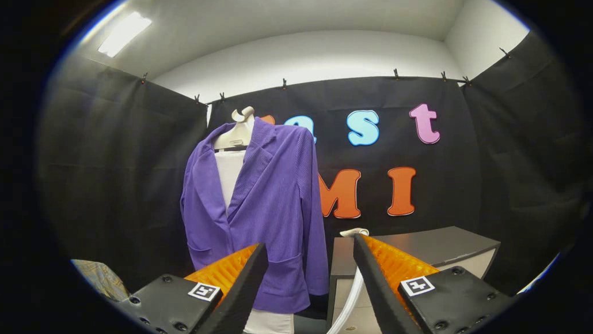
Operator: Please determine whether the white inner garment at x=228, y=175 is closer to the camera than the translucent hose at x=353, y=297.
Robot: no
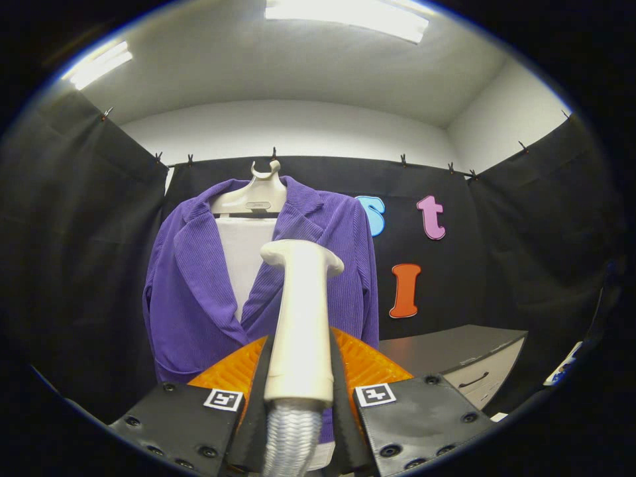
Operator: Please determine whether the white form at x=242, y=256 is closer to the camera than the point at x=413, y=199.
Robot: yes
